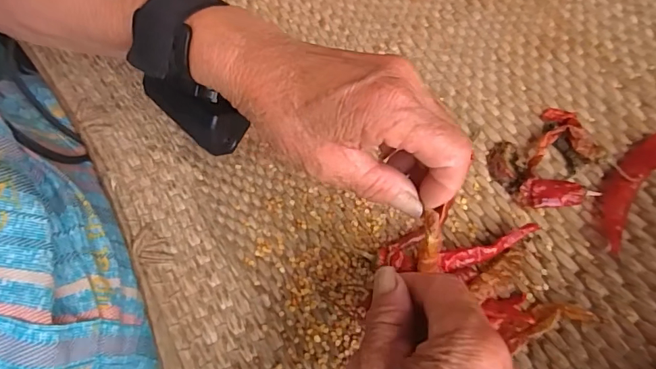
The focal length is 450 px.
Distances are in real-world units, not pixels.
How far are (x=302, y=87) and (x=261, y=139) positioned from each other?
0.503ft

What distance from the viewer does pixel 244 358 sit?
11.17 inches

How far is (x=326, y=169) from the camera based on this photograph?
0.22 m

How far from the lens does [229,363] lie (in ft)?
0.92

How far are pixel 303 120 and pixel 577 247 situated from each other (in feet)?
0.71

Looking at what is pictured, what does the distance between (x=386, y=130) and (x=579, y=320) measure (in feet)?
0.57

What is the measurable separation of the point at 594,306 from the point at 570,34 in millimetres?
227

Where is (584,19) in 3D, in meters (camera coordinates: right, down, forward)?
(0.218, -0.140, 0.380)

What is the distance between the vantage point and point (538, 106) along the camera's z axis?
0.35 meters

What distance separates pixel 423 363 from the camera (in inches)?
6.60

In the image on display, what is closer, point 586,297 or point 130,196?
point 586,297

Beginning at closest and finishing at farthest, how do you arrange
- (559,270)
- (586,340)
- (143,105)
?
(586,340) → (559,270) → (143,105)

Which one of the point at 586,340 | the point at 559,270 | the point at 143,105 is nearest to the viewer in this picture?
the point at 586,340

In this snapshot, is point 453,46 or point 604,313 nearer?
point 604,313

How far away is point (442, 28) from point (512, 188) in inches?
5.96

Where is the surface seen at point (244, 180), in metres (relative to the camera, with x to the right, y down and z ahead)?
(-0.063, -0.003, 0.340)

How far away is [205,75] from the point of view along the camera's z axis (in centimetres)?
22.2

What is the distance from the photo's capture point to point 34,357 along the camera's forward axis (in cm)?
21.9

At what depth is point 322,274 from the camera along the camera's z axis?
0.31m

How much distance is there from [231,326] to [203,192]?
97mm

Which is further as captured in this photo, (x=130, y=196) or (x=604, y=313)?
(x=130, y=196)

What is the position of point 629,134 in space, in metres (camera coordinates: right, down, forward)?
(0.227, -0.038, 0.340)

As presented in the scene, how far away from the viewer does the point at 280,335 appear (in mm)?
291
